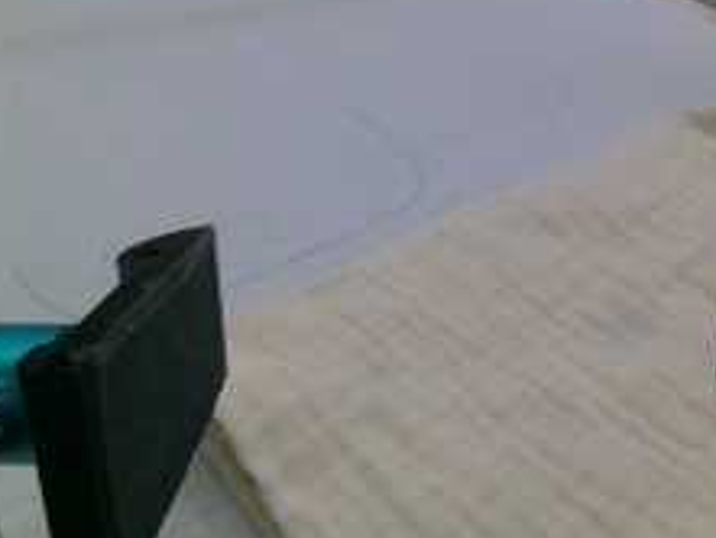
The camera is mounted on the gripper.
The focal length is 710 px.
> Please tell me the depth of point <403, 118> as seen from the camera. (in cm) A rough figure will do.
Around 30cm.
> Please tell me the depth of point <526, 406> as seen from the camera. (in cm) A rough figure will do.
Around 19cm.
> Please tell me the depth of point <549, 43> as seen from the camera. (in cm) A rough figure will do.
Around 39cm.
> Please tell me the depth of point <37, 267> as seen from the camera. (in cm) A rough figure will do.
Around 21cm.
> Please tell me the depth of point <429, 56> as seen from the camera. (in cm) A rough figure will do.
Around 35cm.
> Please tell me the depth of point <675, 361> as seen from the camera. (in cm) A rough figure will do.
Around 21cm.
